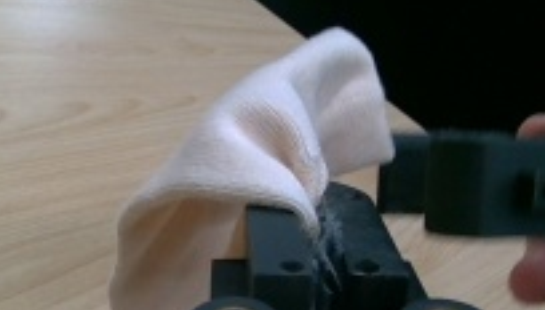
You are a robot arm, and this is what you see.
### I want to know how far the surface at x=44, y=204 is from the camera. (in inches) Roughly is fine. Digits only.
9

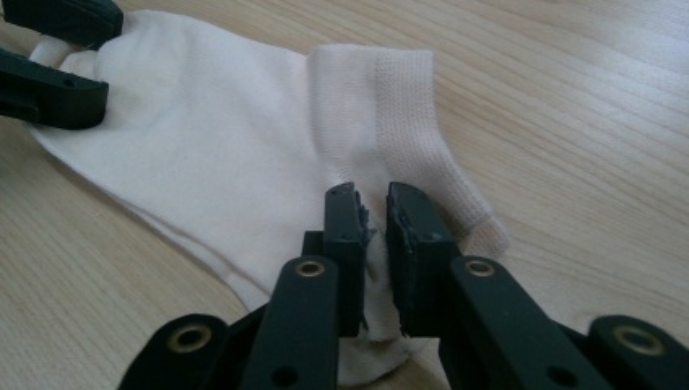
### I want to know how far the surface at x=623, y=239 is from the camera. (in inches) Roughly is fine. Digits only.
4

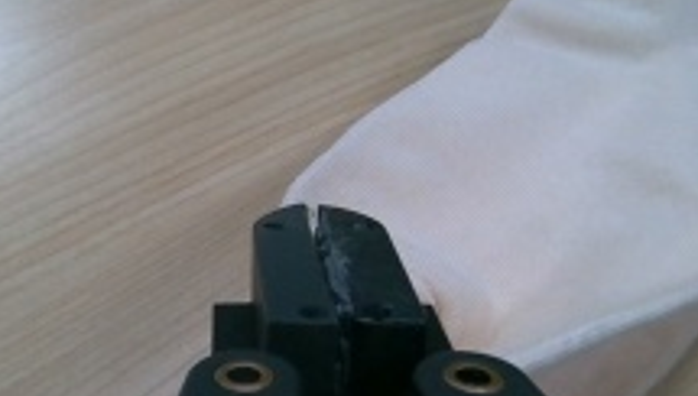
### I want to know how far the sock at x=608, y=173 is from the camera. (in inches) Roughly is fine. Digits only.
7

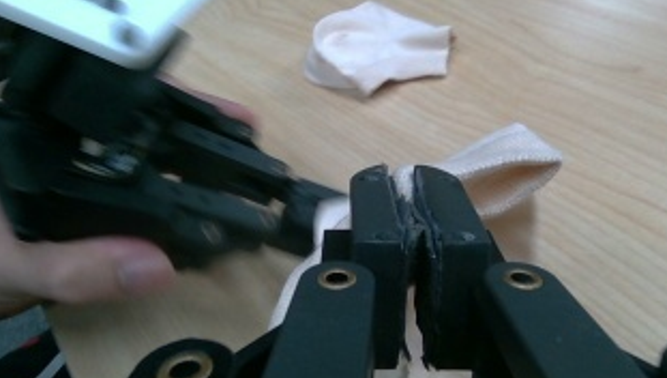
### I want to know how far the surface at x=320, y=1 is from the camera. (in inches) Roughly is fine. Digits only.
16

